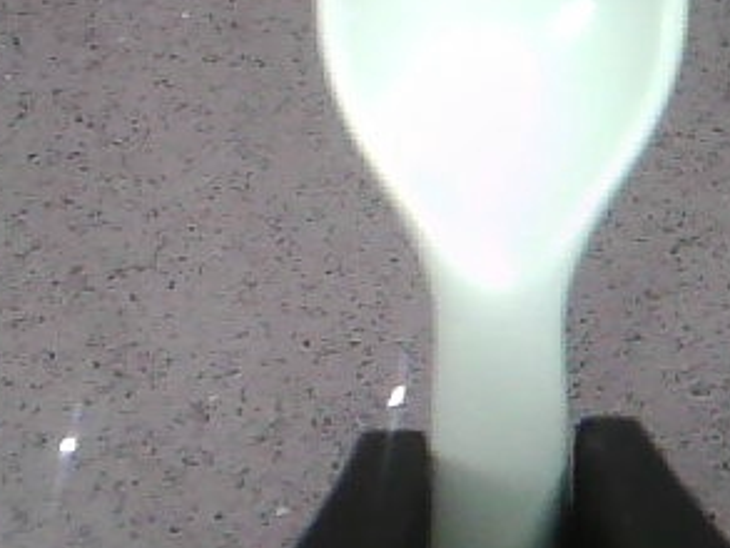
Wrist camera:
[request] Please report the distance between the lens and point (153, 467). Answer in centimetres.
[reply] Close to 40.9 centimetres.
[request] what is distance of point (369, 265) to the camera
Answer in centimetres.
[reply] Looks like 45.0 centimetres.
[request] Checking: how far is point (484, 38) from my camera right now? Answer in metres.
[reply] Somewhere near 0.139 metres.
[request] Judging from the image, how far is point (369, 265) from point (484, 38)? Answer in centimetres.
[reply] About 31.3 centimetres apart.
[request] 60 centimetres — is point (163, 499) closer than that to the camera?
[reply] yes
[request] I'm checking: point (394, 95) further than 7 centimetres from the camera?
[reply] yes
